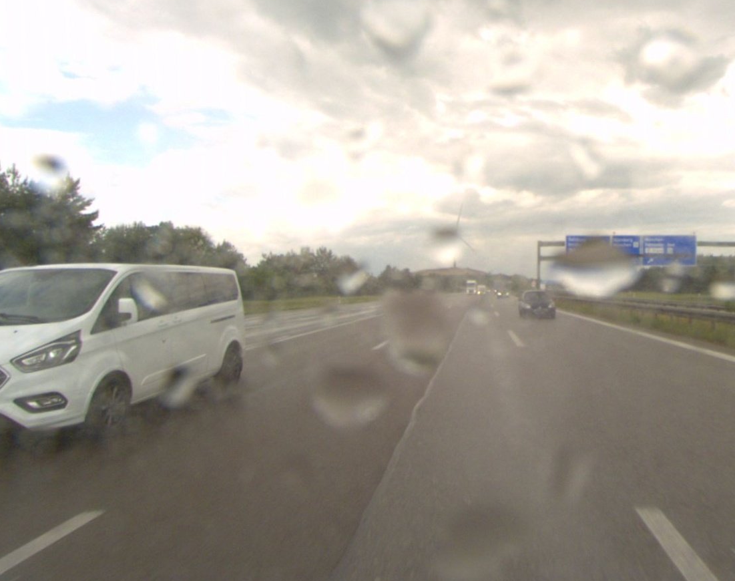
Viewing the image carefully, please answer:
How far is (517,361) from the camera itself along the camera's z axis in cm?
1294

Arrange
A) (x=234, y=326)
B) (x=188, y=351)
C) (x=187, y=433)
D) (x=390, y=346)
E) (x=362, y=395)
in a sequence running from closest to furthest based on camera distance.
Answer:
(x=187, y=433) → (x=188, y=351) → (x=362, y=395) → (x=234, y=326) → (x=390, y=346)

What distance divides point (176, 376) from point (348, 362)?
19.8ft

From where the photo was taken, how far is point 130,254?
178 ft

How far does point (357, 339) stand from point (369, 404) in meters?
11.8

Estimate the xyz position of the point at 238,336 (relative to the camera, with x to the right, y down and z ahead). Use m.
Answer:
(-2.04, 0.79, 10.74)

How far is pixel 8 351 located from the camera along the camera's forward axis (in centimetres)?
692

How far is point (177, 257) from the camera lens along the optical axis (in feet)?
185

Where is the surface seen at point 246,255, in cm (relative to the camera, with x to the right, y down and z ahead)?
(-1286, -388, 7246)

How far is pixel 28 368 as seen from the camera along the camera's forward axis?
264 inches

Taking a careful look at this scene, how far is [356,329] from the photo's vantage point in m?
25.7

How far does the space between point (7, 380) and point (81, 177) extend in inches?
1637

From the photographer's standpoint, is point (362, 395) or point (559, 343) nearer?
point (362, 395)

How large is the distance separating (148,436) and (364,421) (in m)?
2.54

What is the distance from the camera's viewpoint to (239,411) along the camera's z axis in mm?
9167

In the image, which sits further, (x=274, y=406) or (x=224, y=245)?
(x=224, y=245)

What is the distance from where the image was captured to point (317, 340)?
2072cm

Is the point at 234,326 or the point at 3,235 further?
the point at 3,235

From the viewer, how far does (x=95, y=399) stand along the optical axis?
699 cm

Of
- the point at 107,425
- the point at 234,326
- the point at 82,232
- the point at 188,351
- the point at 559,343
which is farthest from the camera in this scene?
the point at 82,232

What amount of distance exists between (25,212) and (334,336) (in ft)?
79.7

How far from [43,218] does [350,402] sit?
38398mm

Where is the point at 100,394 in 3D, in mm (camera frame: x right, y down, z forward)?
(-2732, 1109, 7054)
